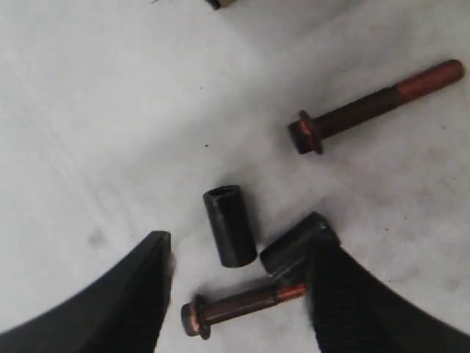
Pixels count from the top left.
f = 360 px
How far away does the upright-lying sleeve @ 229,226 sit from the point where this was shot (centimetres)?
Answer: Around 16.1 cm
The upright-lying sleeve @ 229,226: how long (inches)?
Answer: Around 1.5 in
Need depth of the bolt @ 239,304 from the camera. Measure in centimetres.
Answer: Around 17.6 cm
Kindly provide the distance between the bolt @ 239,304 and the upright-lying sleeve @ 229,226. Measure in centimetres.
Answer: Around 4.3 cm
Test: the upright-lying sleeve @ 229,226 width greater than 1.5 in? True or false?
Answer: False
